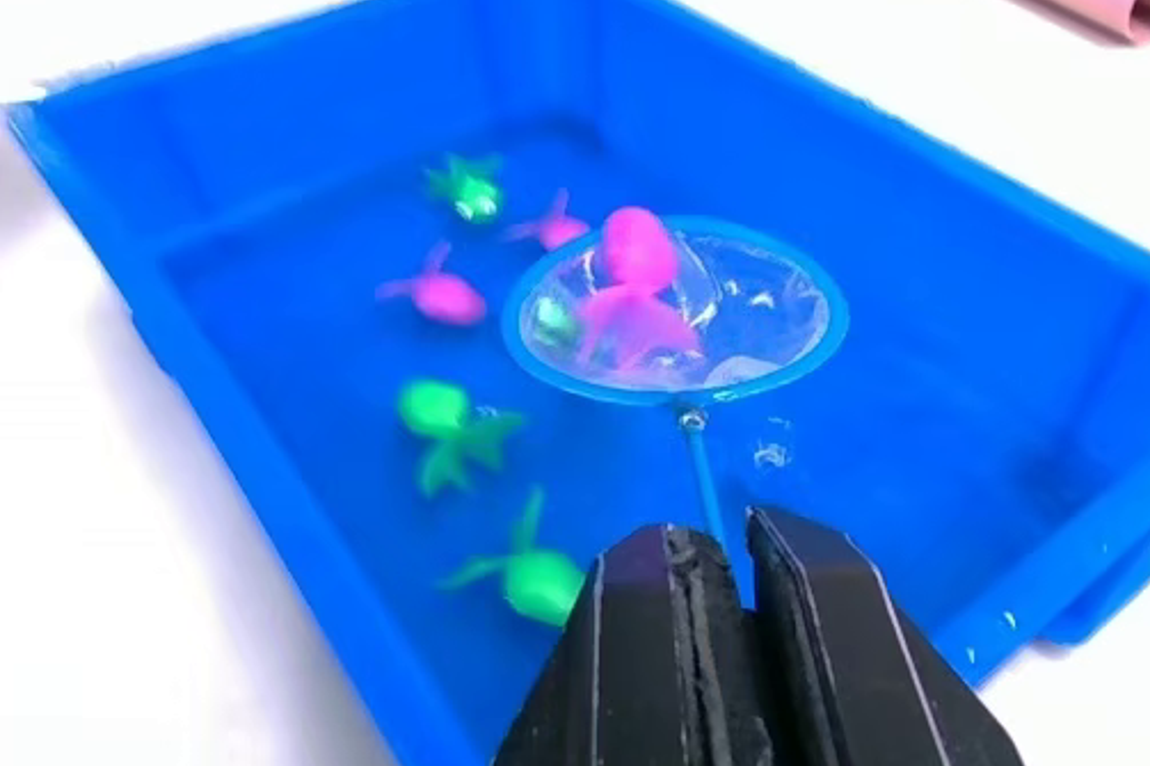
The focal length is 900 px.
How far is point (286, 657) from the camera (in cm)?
23.9
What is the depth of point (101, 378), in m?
0.314
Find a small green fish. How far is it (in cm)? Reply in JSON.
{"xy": [467, 184], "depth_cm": 32.5}
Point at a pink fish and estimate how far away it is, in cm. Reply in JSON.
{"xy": [446, 298], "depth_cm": 28.7}
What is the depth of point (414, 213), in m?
0.330
